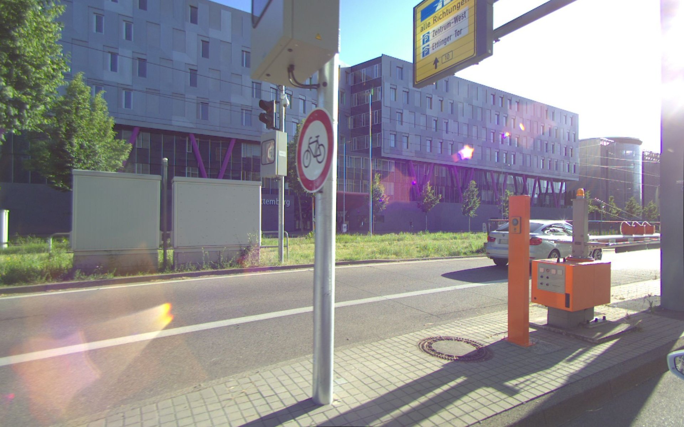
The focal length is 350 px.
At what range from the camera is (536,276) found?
4519mm

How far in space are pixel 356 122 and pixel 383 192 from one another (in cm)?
4930

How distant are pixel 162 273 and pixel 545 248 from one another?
33.3ft

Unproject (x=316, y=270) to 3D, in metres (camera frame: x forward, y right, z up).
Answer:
(8.90, -0.72, -1.34)

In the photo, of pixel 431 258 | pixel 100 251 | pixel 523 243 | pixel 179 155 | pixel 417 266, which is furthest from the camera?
pixel 179 155

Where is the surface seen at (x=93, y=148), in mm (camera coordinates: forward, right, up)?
(16216, -11604, 3015)

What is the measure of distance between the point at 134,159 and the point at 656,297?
46.6 metres

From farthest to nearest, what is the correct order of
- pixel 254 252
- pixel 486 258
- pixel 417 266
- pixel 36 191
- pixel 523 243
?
pixel 36 191 → pixel 486 258 → pixel 417 266 → pixel 254 252 → pixel 523 243

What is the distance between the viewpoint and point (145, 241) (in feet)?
26.8

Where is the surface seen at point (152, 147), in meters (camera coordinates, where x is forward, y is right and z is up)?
(41.91, -22.96, 7.88)

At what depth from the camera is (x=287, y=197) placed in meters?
49.1

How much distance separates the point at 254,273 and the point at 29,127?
6049 millimetres

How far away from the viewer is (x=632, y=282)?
7.64 metres

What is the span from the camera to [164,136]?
139 ft

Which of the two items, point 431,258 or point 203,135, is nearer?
point 431,258

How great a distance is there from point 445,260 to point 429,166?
53.8 m

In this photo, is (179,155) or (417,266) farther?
(179,155)

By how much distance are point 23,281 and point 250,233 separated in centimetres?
457

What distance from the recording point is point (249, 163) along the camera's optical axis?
47231mm

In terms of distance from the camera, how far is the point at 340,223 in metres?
40.4

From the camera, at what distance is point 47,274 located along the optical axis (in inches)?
281

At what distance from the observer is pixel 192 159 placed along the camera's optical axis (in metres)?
44.0

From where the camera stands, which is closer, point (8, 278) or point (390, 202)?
point (8, 278)
